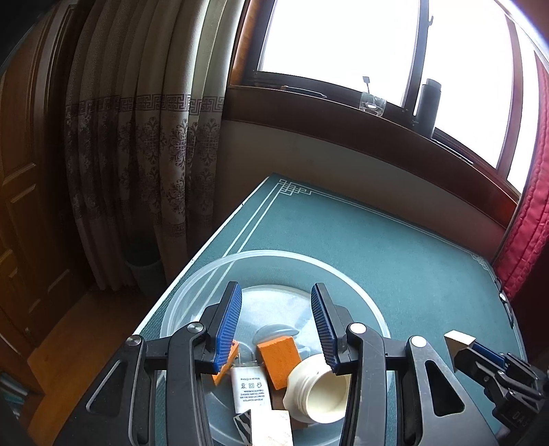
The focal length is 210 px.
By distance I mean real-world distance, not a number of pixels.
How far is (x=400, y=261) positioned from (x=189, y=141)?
615 mm

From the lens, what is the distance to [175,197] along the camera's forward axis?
0.58m

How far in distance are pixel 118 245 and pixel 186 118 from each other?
62.4 centimetres

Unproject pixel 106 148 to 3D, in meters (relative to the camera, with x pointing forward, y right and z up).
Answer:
(0.496, -0.559, 0.280)

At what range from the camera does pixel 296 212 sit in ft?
1.35

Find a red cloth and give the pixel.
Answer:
(528, 223)

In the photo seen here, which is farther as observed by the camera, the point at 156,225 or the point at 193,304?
the point at 156,225

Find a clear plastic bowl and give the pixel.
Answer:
[192,284]

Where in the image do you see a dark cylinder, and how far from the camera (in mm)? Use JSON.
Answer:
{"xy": [427, 102], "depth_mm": 391}

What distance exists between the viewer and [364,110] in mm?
448

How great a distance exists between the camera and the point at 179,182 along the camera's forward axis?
562mm

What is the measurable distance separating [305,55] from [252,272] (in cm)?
66.4

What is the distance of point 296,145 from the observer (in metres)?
0.55

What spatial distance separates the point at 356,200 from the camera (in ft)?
1.73

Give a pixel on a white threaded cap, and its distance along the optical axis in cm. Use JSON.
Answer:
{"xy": [318, 391], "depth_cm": 12.2}

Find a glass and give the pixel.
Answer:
(372, 104)

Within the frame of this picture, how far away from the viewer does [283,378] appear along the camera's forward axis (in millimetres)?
143

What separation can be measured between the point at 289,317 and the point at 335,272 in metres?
0.08

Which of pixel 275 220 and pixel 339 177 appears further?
pixel 339 177

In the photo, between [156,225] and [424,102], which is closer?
[424,102]

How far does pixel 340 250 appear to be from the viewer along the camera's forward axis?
0.34 m

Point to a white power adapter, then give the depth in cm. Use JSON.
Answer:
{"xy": [248, 387], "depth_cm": 13.4}

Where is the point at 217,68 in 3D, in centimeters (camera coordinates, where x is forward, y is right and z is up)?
(44.0, -15.8, 45.5)
